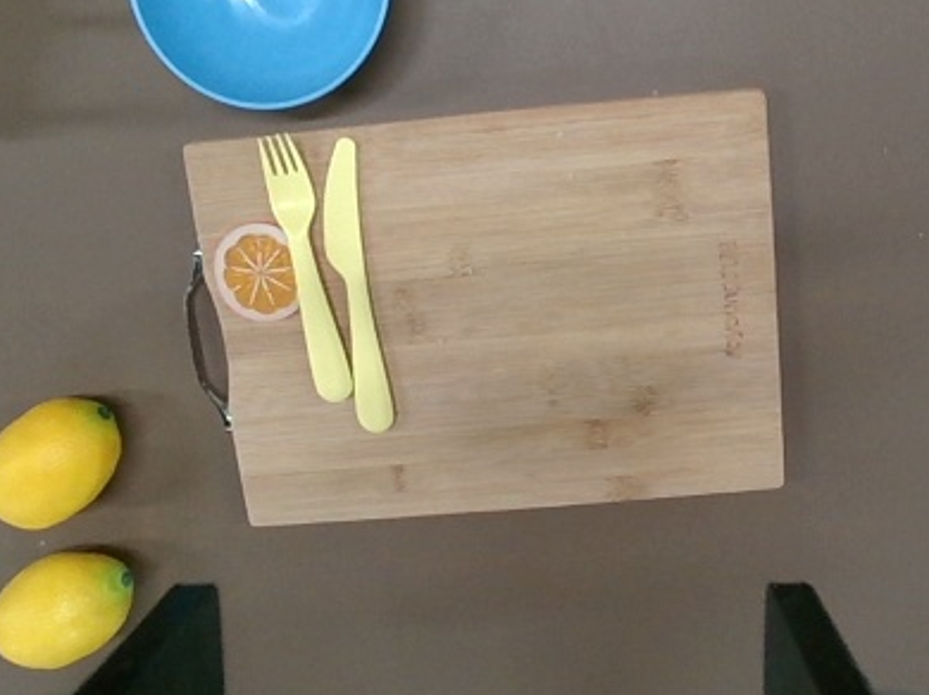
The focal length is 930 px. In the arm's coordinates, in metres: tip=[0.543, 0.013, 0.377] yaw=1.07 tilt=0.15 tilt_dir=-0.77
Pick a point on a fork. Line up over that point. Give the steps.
Fork: pixel (289, 184)
Spot straight below the gripper: (560, 213)
Offset right in the image ≈ -0.152 m
Offset up in the image ≈ 0.020 m
Image right, in the arm's axes = (cos(yaw), sin(yaw)) = (cos(1.07), sin(1.07)) = (0.480, 0.877)
Image up, in the arm's axes = (-sin(yaw), cos(yaw)) = (-0.877, 0.480)
Move = offset right · image right + offset up · image up = -0.152 · (0.480, 0.877) + 0.020 · (-0.877, 0.480) = (-0.090, -0.124) m
New position = tip + move = (0.543, 0.013) + (-0.090, -0.124) = (0.453, -0.111) m
Distance to move = √((-0.090)² + (-0.124)²) = 0.153 m
Lined up before moving (within 0.02 m)? 0.153 ≥ 0.02, so no
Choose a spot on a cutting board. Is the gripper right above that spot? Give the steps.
Cutting board: pixel (570, 258)
Spot straight below the gripper: (560, 213)
Offset right in the image ≈ 0.006 m
Offset up in the image ≈ -0.025 m
Image right, in the arm's axes = (cos(yaw), sin(yaw)) = (cos(1.07), sin(1.07)) = (0.480, 0.877)
Image up, in the arm's axes = (-sin(yaw), cos(yaw)) = (-0.877, 0.480)
Move = offset right · image right + offset up · image up = 0.006 · (0.480, 0.877) + (-0.025) · (-0.877, 0.480) = (0.025, -0.007) m
New position = tip + move = (0.543, 0.013) + (0.025, -0.007) = (0.568, 0.006) m
Distance to move = √(0.025² + (-0.007)²) = 0.026 m
Lined up (within 0.02 m)? 0.026 ≥ 0.02, so no
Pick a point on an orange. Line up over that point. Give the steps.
Orange: pixel (251, 267)
Spot straight below the gripper: (560, 213)
Offset right in the image ≈ -0.179 m
Offset up in the image ≈ -0.027 m
Image right, in the arm's axes = (cos(yaw), sin(yaw)) = (cos(1.07), sin(1.07)) = (0.480, 0.877)
Image up, in the arm's axes = (-sin(yaw), cos(yaw)) = (-0.877, 0.480)
Move = offset right · image right + offset up · image up = -0.179 · (0.480, 0.877) + (-0.027) · (-0.877, 0.480) = (-0.062, -0.170) m
New position = tip + move = (0.543, 0.013) + (-0.062, -0.170) = (0.481, -0.157) m
Distance to move = √((-0.062)² + (-0.170)²) = 0.181 m
Lined up before moving (within 0.02 m)? 0.181 ≥ 0.02, so no
